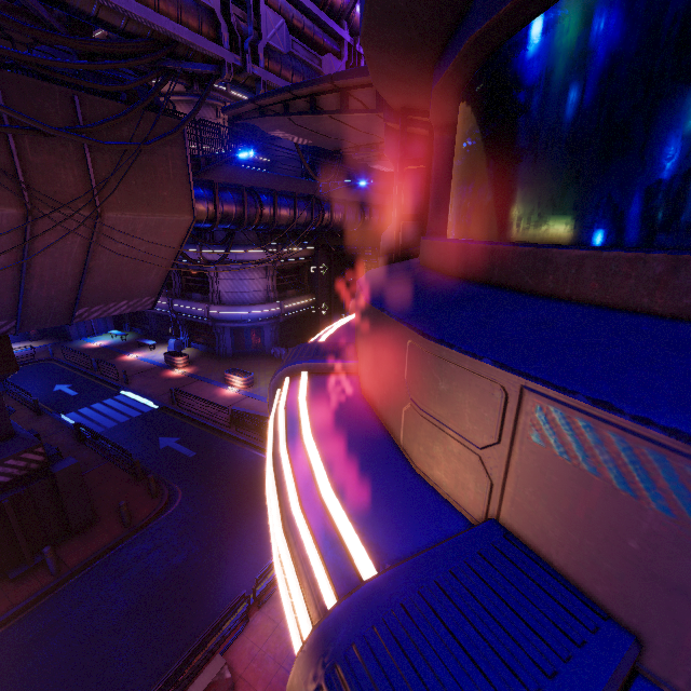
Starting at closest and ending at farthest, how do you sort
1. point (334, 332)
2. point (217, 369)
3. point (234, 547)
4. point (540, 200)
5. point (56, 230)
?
point (540, 200), point (334, 332), point (56, 230), point (234, 547), point (217, 369)

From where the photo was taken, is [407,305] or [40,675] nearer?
[407,305]

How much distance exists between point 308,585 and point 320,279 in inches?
1272

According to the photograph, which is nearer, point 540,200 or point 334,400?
point 540,200

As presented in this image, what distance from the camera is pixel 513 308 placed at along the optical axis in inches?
57.8

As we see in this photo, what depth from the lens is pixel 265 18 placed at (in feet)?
27.1

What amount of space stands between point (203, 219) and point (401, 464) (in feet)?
48.7

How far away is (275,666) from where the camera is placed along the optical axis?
8.74m

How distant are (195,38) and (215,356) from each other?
25476 millimetres

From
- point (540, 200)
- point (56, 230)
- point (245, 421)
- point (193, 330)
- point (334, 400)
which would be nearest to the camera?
point (540, 200)

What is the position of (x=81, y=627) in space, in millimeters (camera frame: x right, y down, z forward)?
(-7444, 7961, 9742)

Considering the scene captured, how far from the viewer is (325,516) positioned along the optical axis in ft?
4.52

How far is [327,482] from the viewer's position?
5.01ft

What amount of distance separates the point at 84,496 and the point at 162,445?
5445 mm

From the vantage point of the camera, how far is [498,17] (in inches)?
64.4

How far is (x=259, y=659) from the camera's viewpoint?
8.89 m

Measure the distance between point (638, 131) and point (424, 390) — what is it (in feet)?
4.14

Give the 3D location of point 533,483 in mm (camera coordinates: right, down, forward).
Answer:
(585, 427, 1072)

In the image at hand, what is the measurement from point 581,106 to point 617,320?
0.97m

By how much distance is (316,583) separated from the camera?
3.85 ft

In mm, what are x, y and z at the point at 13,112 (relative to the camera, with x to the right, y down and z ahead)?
(-5251, -3680, 5465)

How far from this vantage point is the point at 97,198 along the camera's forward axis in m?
8.84

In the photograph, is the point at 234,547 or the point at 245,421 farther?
the point at 245,421
